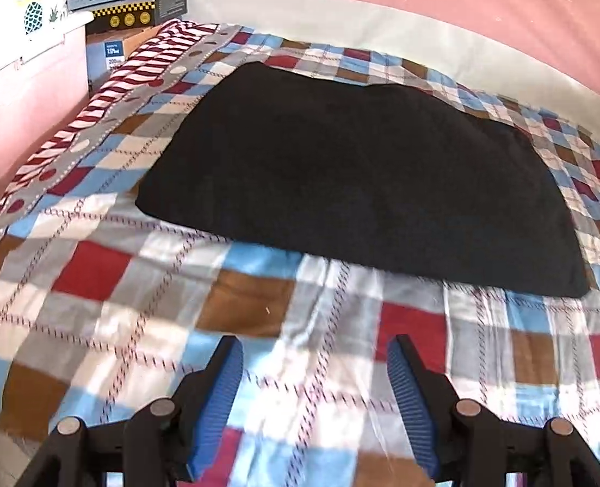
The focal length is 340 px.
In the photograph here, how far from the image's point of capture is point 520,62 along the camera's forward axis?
0.68 metres

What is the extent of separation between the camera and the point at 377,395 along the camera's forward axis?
0.807ft

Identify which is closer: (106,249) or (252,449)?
(252,449)

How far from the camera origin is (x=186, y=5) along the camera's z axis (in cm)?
75.0

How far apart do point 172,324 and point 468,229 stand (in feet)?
0.97

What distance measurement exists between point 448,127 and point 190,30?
0.71 m

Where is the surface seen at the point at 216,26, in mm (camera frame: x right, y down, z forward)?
(-231, -589, 753)

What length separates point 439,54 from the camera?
0.74 meters

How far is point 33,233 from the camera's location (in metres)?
0.30

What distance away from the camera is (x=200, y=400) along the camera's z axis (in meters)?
0.08

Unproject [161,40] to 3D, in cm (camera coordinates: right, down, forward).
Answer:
(-34.1, -49.6, 65.7)

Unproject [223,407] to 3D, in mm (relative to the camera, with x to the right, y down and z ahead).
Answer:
(-23, 49, 89)

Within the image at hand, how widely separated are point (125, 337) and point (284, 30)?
2.824 ft

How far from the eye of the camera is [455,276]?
32.1 centimetres

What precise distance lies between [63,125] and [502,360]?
2.880 ft

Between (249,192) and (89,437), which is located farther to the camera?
(249,192)

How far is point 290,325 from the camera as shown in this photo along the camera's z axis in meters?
0.28

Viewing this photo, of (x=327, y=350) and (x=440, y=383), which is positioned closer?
(x=440, y=383)

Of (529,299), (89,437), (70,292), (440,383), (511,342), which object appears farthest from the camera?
(529,299)

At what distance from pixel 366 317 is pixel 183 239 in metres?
0.20

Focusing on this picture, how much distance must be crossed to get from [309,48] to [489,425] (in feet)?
2.78

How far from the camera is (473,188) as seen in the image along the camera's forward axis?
1.101ft

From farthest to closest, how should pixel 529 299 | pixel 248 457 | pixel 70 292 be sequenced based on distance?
pixel 529 299
pixel 70 292
pixel 248 457
